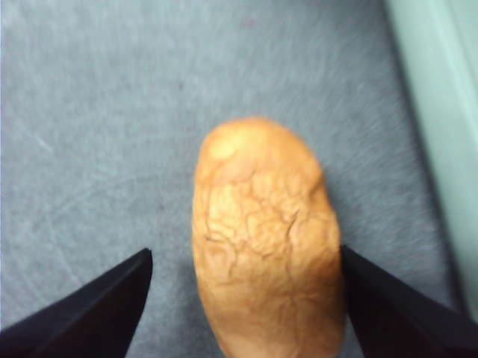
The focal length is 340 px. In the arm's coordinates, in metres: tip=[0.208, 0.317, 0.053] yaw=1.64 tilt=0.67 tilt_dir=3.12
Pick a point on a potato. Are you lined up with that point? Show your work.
Potato: at (261, 239)
Going straight down, the gripper lands at: (247, 258)
Error right in the picture: about 0.002 m
Error up in the picture: about 0.005 m
Picture right, in the arm's axes = (cos(yaw), sin(yaw)) = (cos(1.64), sin(1.64)) = (-0.069, 0.998)
Picture up, in the arm's axes = (-sin(yaw), cos(yaw)) = (-0.998, -0.069)
Move = error right * picture right + error up * picture up = 0.002 * (-0.069, 0.998) + 0.005 * (-0.998, -0.069) = (-0.005, 0.002) m
New position = tip + move = (0.208, 0.317) + (-0.005, 0.002) = (0.203, 0.319) m
Distance to move = sqrt((-0.005)^2 + 0.002^2) = 0.005 m
Lined up (within 0.02 m)? 0.005 < 0.02, so yes
